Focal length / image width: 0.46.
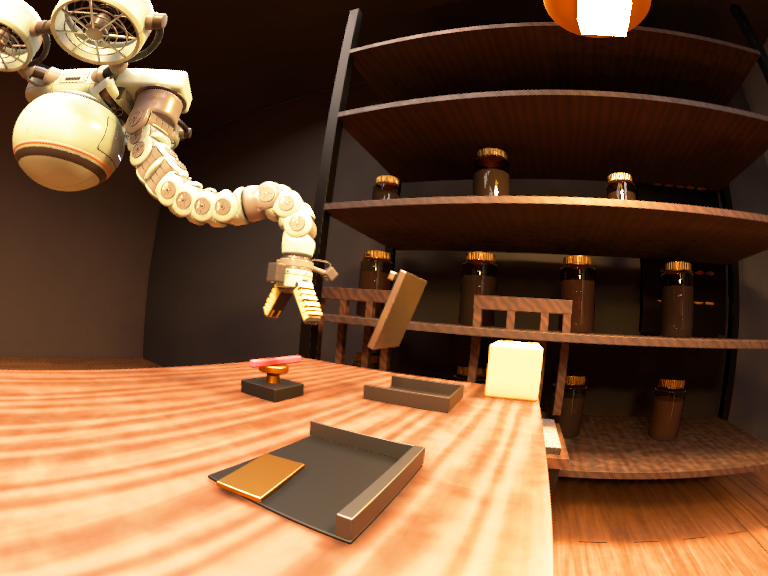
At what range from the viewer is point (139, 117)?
2.001 ft

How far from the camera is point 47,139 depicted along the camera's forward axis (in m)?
0.456

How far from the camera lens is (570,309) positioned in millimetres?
1338

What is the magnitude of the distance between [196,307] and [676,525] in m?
4.251

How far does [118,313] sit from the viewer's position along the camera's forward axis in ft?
11.396

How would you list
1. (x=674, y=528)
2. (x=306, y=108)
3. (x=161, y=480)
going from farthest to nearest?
(x=306, y=108), (x=674, y=528), (x=161, y=480)

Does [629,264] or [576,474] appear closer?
[576,474]

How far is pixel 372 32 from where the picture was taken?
2177mm

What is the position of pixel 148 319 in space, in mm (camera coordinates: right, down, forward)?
(-3044, 407, 3802)

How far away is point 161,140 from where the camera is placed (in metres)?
0.665

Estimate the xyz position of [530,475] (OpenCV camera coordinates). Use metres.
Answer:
(0.171, 0.219, 0.344)

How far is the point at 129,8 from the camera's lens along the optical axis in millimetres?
370

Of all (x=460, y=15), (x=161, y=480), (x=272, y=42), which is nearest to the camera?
(x=161, y=480)

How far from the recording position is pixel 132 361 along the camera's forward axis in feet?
11.449

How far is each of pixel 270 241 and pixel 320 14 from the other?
197.9 cm

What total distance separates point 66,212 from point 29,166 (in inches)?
141.35

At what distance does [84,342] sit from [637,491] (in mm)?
5230

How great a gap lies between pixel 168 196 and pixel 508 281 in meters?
2.029

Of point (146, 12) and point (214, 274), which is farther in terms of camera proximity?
point (214, 274)

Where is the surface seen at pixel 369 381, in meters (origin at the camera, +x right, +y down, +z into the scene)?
(-0.038, 0.245, 0.895)

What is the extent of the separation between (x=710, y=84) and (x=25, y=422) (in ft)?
9.136

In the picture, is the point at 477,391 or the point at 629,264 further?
the point at 629,264

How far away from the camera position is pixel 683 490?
122.0 centimetres
